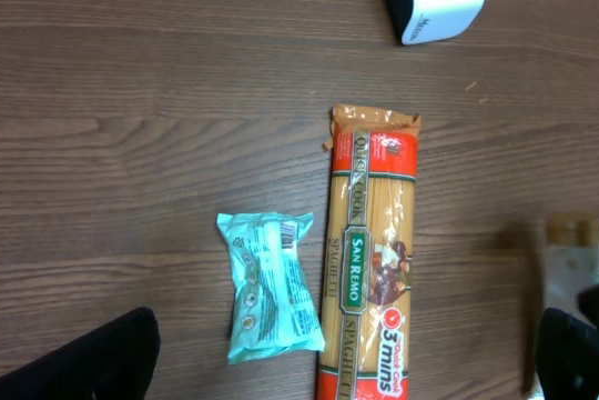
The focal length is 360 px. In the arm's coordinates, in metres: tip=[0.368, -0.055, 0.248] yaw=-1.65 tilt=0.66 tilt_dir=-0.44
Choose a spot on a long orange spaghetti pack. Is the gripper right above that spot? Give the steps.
Long orange spaghetti pack: at (375, 132)
Spot straight below the gripper: (269, 279)
Gap right in the picture ~ 0.096 m
Gap up in the picture ~ 0.140 m
Picture right, in the arm's axes = (cos(yaw), sin(yaw)) = (cos(-1.65), sin(-1.65)) = (-0.079, -0.997)
Picture up, in the arm's axes = (-sin(yaw), cos(yaw)) = (0.997, -0.079)
Move = gap right * picture right + gap up * picture up = 0.096 * (-0.079, -0.997) + 0.140 * (0.997, -0.079) = (0.132, -0.107) m
Goal = tip + move = (0.368, -0.055) + (0.132, -0.107) = (0.500, -0.162) m
Length of the move = sqrt(0.132**2 + (-0.107)**2) = 0.170 m
Lined up (within 0.02 m)? 0.170 >= 0.02, so no
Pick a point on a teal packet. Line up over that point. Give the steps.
Teal packet: at (276, 322)
Spot straight below the gripper: (269, 279)
Gap right in the picture ~ 0.007 m
Gap up in the picture ~ -0.037 m
Picture right, in the arm's axes = (cos(yaw), sin(yaw)) = (cos(-1.65), sin(-1.65)) = (-0.079, -0.997)
Picture up, in the arm's axes = (-sin(yaw), cos(yaw)) = (0.997, -0.079)
Move = gap right * picture right + gap up * picture up = 0.007 * (-0.079, -0.997) + (-0.037) * (0.997, -0.079) = (-0.037, -0.004) m
Goal = tip + move = (0.368, -0.055) + (-0.037, -0.004) = (0.331, -0.059) m
Length of the move = sqrt((-0.037)**2 + (-0.004)**2) = 0.037 m
Already lined up (within 0.02 m)? 0.037 >= 0.02, so no
